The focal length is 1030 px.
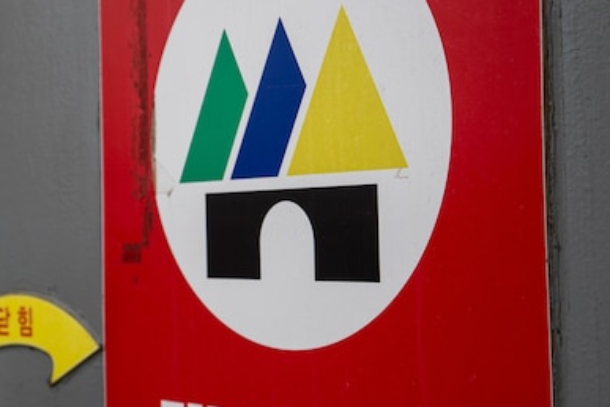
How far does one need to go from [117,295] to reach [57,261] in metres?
0.09

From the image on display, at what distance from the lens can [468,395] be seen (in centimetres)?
59

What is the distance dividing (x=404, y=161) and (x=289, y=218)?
3.6 inches

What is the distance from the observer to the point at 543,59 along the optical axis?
56cm

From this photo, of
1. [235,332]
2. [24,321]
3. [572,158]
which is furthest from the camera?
[24,321]

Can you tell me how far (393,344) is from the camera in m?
0.63

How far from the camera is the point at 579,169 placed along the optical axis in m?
0.55

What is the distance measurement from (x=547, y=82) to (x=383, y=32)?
110mm

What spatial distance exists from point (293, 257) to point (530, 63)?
0.64ft

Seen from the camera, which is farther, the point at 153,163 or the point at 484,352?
the point at 153,163

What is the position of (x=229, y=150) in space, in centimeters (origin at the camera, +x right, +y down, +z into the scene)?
(-5, -4, 70)

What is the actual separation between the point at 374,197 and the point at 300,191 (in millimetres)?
55

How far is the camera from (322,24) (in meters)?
0.66

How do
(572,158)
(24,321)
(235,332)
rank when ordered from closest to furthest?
(572,158), (235,332), (24,321)

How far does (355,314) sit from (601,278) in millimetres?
158

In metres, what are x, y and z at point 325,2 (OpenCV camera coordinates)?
(0.01, -0.13, 0.66)

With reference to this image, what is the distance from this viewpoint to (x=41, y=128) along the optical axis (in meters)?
0.84

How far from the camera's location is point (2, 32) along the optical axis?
87 centimetres

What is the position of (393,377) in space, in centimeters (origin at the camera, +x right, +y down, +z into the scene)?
(5, 10, 63)

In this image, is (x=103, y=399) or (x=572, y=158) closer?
(x=572, y=158)

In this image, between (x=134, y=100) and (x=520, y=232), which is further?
(x=134, y=100)

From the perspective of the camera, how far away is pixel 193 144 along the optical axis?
0.72m

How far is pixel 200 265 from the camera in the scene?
717 millimetres
